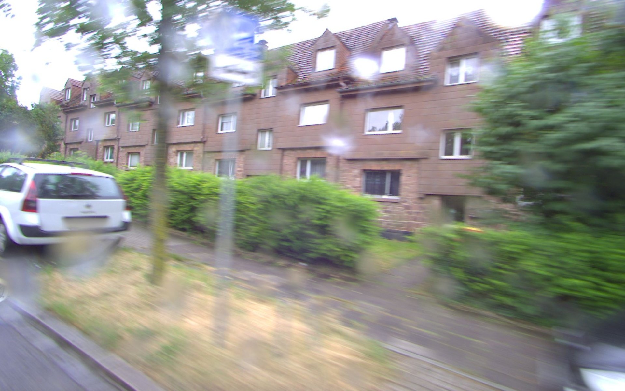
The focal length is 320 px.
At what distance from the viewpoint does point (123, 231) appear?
5.67 metres

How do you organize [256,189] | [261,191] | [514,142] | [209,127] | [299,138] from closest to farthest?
[514,142], [261,191], [256,189], [299,138], [209,127]

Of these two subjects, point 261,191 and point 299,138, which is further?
point 299,138

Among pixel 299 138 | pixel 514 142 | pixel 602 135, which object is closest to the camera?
pixel 602 135

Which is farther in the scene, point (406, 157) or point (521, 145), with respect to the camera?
point (406, 157)

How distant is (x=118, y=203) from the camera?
5.66m

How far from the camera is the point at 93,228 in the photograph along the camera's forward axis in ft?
17.5

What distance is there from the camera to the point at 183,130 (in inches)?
820

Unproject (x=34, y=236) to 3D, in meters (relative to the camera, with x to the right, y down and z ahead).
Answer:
(-4.13, 0.46, 4.76)

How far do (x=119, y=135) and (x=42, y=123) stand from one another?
456 centimetres

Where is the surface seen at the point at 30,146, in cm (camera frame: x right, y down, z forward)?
(-2038, -397, 2312)

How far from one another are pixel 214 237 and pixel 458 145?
9.63 meters

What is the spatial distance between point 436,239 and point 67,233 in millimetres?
5877

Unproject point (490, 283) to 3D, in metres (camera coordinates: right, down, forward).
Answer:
(2.75, 1.18, 5.00)

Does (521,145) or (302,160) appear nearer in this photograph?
(521,145)

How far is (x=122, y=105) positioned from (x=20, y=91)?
1451 cm

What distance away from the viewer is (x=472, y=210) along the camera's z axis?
11.9m

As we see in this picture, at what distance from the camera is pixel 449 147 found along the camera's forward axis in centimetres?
1463

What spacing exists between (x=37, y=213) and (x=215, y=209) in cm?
342

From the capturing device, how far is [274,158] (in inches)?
661

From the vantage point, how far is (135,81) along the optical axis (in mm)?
4047

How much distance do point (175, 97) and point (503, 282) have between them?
17.2 ft

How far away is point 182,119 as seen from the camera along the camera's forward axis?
70.6ft
